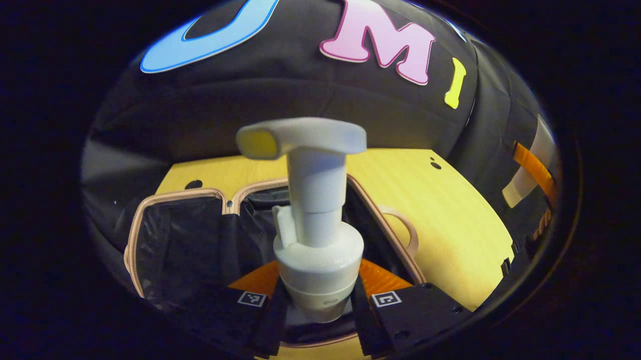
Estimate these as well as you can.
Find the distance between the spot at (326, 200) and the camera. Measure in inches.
2.5 in

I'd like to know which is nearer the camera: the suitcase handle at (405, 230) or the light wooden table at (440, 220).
the suitcase handle

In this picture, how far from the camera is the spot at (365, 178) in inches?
17.9 in

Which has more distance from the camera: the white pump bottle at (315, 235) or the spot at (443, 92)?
the spot at (443, 92)

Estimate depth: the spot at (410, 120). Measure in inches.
18.0 in

